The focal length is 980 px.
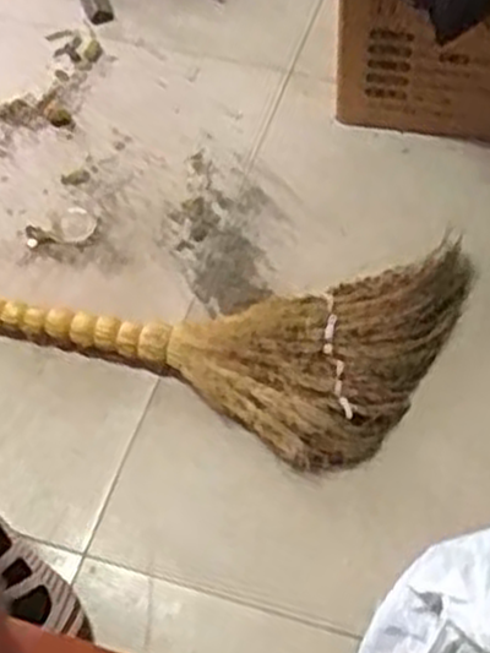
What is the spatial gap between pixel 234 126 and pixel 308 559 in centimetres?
69.8

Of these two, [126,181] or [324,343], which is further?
[126,181]

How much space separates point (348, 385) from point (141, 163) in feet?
1.685

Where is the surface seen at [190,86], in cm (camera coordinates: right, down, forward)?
(-8.7, -38.6, 157.9)

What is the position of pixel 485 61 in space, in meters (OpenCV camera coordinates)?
(0.337, -0.370, 1.366)

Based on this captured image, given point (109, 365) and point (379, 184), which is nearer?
point (109, 365)

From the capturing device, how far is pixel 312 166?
1.507 meters

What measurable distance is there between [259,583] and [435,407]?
318mm

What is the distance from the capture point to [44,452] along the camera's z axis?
123.3 centimetres

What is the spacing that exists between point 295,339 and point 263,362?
0.058 metres

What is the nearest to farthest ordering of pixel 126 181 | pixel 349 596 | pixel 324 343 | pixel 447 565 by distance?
pixel 447 565
pixel 349 596
pixel 324 343
pixel 126 181

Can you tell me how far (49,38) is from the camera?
5.444ft

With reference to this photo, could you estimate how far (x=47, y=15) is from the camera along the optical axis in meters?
1.713

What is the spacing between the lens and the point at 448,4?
1.226m

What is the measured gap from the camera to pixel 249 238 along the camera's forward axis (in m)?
1.393

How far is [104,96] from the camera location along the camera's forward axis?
61.79 inches

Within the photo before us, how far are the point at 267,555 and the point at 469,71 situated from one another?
0.732 metres

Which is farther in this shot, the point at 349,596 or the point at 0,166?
the point at 0,166

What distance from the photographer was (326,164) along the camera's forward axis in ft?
4.950

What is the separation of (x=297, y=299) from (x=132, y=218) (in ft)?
0.963

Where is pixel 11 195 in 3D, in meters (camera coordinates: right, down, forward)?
(-0.345, -0.194, 1.460)

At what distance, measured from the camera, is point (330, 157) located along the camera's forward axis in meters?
1.512

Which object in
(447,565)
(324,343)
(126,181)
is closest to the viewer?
(447,565)
